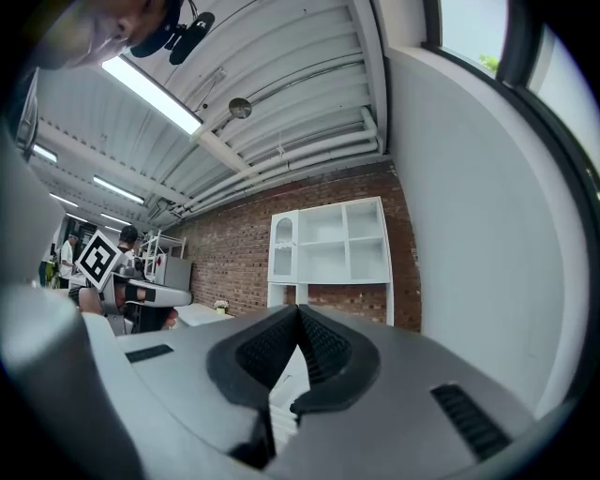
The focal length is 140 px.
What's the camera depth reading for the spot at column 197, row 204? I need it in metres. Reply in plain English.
In this image, the depth of the spot at column 197, row 204 is roughly 2.3m.
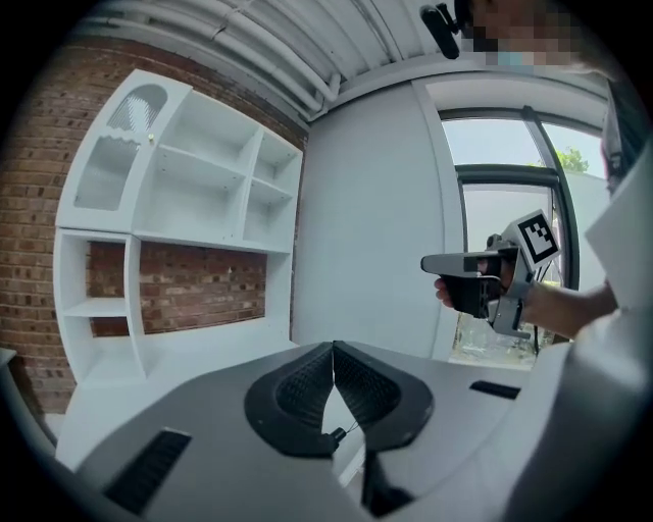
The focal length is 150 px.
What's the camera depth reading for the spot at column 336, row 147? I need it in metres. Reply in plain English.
In this image, the depth of the spot at column 336, row 147 is roughly 1.1m.
